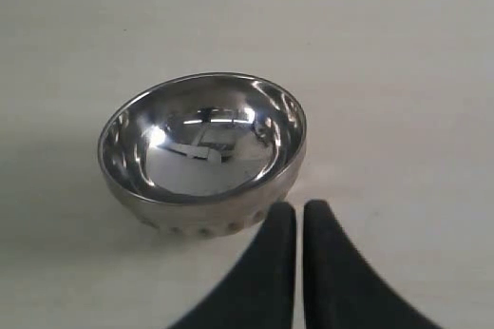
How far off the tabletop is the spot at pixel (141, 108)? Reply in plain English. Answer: It's 64 millimeters up.
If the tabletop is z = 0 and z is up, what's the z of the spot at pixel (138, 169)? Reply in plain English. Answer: Its height is 46 millimeters.
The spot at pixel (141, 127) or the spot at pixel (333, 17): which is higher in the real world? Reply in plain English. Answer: It's the spot at pixel (141, 127).
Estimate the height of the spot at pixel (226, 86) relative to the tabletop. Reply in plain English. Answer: Its height is 65 millimeters.
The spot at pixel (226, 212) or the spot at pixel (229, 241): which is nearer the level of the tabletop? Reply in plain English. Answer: The spot at pixel (229, 241) is lower.
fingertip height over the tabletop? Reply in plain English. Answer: The tips are 168 millimeters up.
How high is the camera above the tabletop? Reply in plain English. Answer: The camera is at 266 millimeters.
